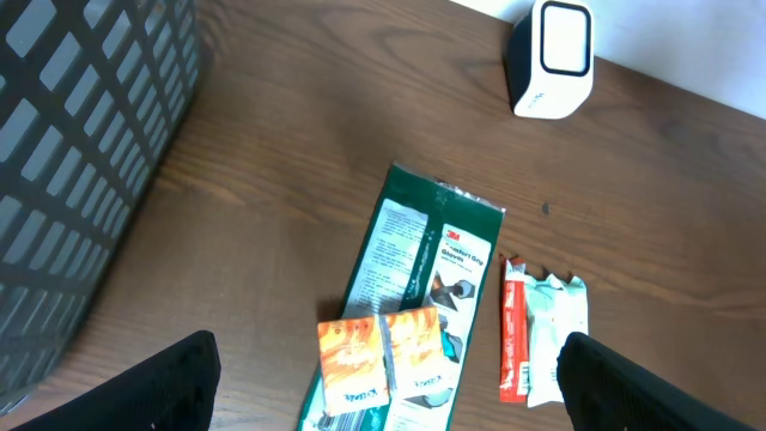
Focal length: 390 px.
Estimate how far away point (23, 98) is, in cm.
16.2
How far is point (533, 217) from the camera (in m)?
0.47
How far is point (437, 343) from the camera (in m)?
0.35
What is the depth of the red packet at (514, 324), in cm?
40.4
